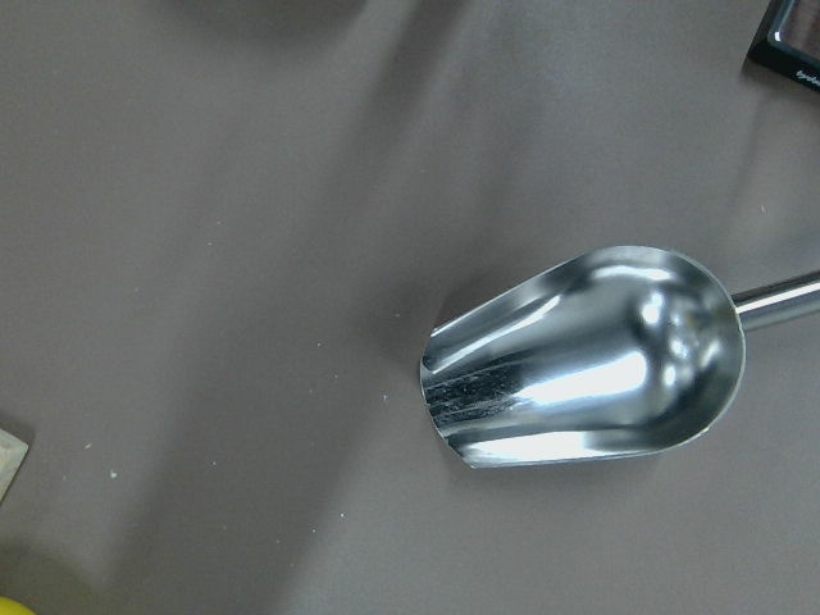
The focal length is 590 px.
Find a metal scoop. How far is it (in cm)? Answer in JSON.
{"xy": [583, 360], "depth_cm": 28.3}
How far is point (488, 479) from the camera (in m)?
0.30
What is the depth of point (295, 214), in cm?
30.6
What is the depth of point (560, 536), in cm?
29.3
